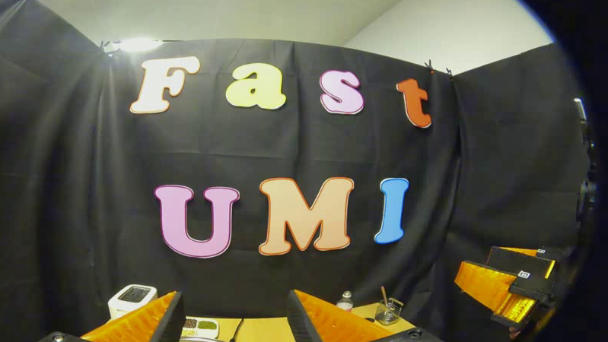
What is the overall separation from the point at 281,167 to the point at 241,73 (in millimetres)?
467

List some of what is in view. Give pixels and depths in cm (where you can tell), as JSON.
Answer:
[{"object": "stick", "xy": [384, 296]}, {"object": "white toaster", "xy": [132, 299], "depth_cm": 53.8}, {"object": "bottle", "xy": [346, 300], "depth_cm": 74.7}]

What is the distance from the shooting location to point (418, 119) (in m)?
1.038

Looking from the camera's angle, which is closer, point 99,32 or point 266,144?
point 266,144

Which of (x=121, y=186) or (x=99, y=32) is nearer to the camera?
(x=121, y=186)

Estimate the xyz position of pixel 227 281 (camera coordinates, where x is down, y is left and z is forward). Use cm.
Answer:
(48.1, 26.5, 80.3)

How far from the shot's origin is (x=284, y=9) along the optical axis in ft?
5.812

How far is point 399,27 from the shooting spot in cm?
155.6

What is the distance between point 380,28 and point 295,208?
6.616ft

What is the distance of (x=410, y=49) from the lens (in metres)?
1.431

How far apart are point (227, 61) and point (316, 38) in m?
1.758

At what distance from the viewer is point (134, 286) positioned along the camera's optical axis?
629 mm

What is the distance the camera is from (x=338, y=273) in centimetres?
91.3

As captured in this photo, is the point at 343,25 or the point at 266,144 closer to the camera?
the point at 266,144

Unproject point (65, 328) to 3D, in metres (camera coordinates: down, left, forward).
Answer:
(0.728, 0.858, 0.382)

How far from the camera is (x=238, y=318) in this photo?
802mm

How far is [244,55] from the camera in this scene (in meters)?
0.910

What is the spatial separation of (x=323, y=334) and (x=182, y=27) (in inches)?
103.20
